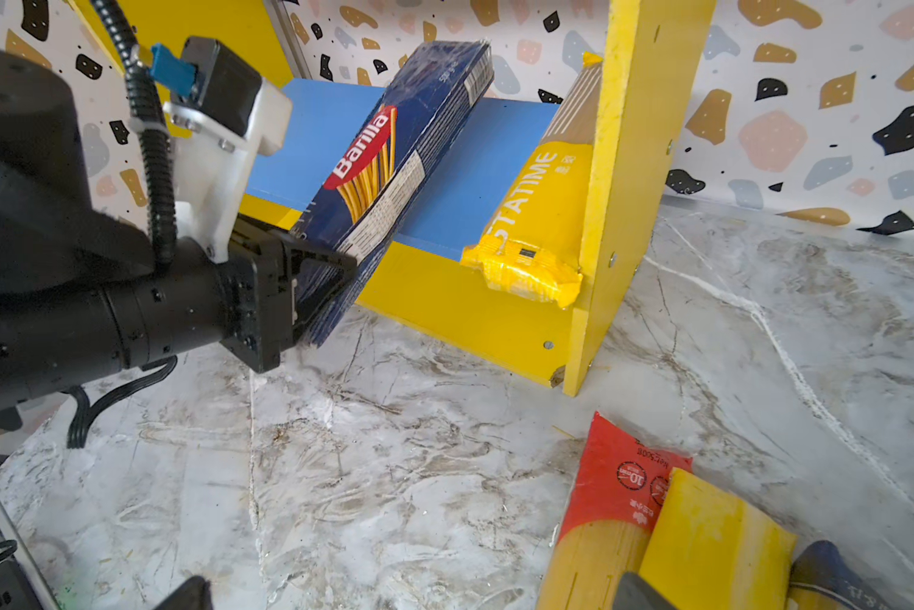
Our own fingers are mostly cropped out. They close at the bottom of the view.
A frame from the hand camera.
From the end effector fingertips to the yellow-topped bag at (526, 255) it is 220 millimetres.
